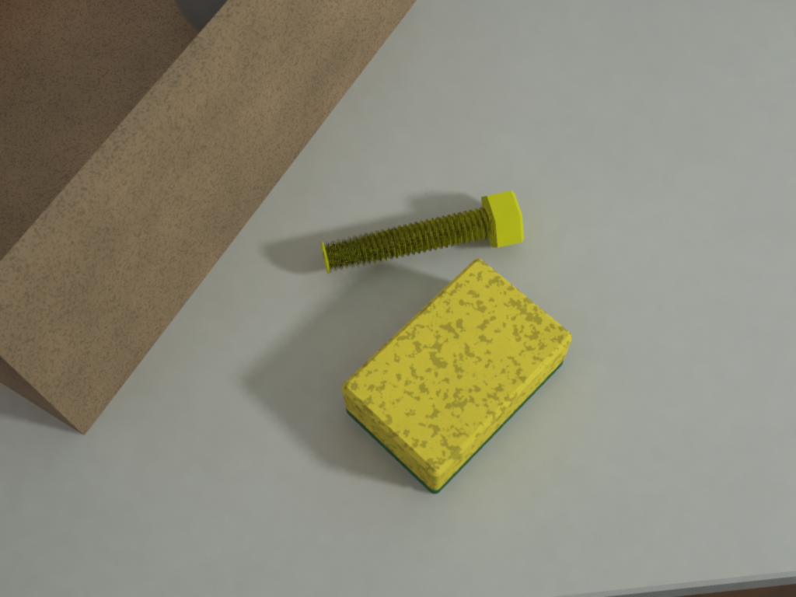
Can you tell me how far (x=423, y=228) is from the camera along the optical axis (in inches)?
17.48

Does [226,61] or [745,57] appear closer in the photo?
[226,61]

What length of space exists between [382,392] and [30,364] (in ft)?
0.454

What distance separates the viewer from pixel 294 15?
0.410 metres

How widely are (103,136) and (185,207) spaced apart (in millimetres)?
112

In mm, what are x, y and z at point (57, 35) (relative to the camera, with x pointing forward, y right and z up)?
(518, -187, 144)

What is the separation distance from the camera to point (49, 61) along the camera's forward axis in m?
0.510

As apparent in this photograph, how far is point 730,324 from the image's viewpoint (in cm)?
44.1

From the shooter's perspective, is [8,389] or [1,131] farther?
[1,131]

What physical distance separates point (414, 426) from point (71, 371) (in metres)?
0.142

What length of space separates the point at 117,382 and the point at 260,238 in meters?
0.097

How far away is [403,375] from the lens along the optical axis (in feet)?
1.305

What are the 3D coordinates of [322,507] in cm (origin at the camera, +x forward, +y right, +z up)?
(40.7, -3.3, -9.0)

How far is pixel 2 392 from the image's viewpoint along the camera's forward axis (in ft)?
1.417

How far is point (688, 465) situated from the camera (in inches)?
16.24

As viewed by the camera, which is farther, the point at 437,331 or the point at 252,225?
the point at 252,225

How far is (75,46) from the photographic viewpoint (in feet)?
1.687
